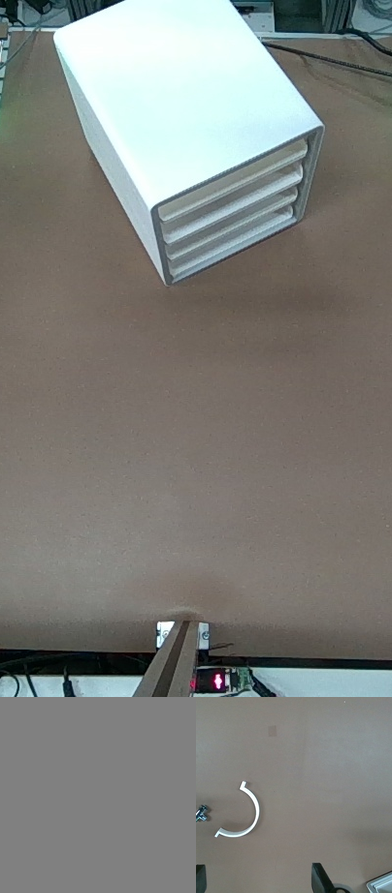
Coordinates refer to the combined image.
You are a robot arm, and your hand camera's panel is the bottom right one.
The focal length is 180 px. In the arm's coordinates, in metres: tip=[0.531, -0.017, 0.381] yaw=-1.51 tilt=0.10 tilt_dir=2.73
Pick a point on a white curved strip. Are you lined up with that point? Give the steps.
White curved strip: at (257, 811)
Spot straight below the gripper: (273, 798)
Offset right in the picture ≈ -0.048 m
Offset up in the picture ≈ -0.037 m
Picture right, in the arm's axes = (cos(yaw), sin(yaw)) = (cos(-1.51), sin(-1.51)) = (0.061, -0.998)
Picture up, in the arm's axes = (-sin(yaw), cos(yaw)) = (0.998, 0.061)
Move = offset right · picture right + offset up · picture up = -0.048 · (0.061, -0.998) + (-0.037) · (0.998, 0.061) = (-0.040, 0.046) m
Target = tip + move = (0.531, -0.017) + (-0.040, 0.046) = (0.491, 0.029) m
Distance to move = √((-0.040)² + 0.046²) = 0.061 m
Lined up (within 0.02 m)? 0.061 ≥ 0.02, so no
